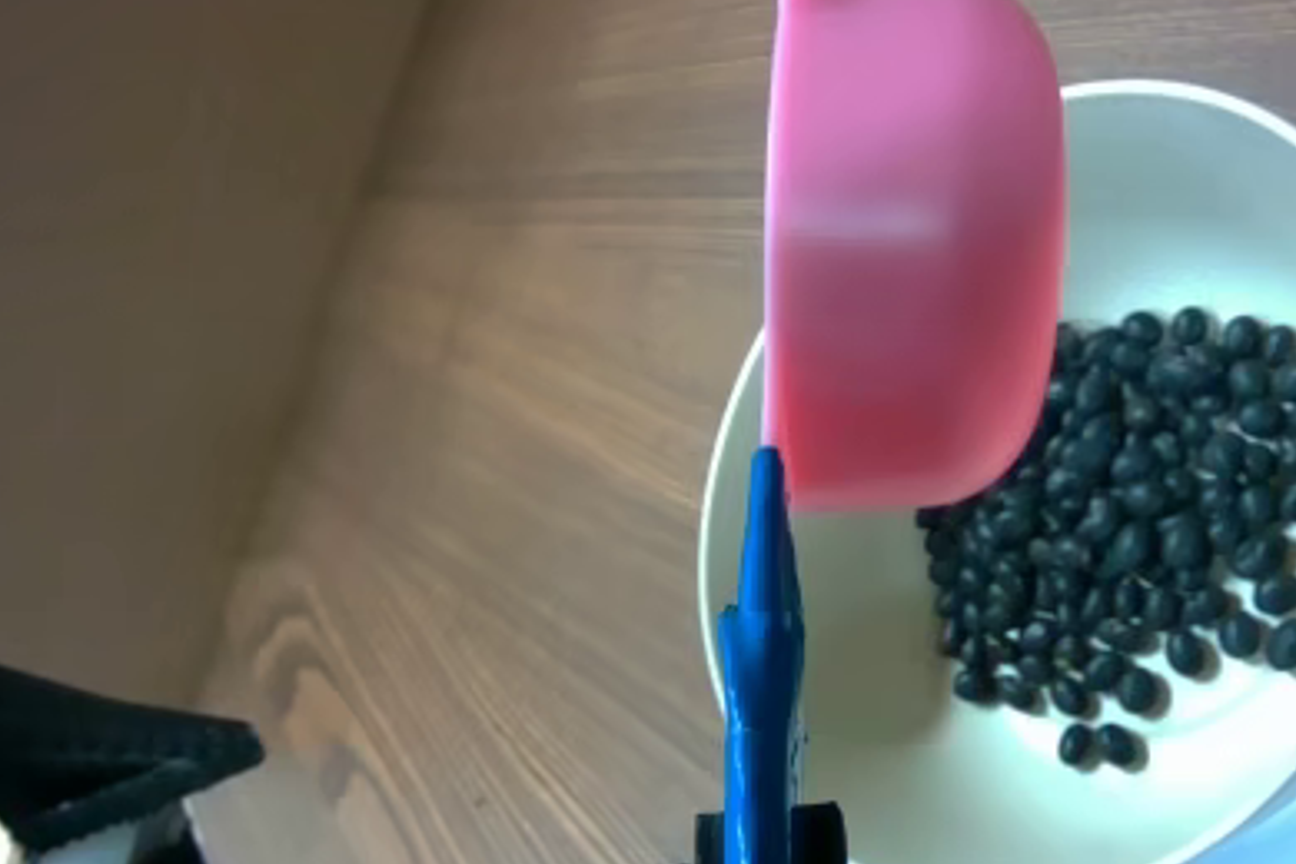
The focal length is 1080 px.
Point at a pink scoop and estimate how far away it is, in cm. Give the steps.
Position in the image: (912, 250)
Opposite edges: (765, 232), (1061, 232)
Apparent span = 1061 - 765 = 296 px
Real span ≈ 3.5 cm
Distance = focal length * real span / apparent span = 1080 * 3.5 / 296 = 12.8 cm
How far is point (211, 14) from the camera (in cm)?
74.8
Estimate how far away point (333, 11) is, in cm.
79.4
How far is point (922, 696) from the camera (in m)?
0.281
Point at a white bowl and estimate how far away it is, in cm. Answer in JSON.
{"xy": [1224, 214], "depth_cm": 22.5}
